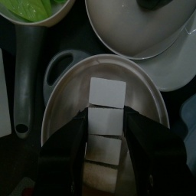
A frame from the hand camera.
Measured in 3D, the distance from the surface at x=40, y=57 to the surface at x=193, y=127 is 17.0 centimeters.
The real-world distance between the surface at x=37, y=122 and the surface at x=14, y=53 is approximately 7.6 centimeters.
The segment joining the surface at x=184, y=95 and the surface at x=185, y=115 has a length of 5.5 centimeters.
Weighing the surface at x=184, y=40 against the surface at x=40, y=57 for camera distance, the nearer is the surface at x=40, y=57.
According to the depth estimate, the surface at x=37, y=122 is 16.4 centimeters from the camera.
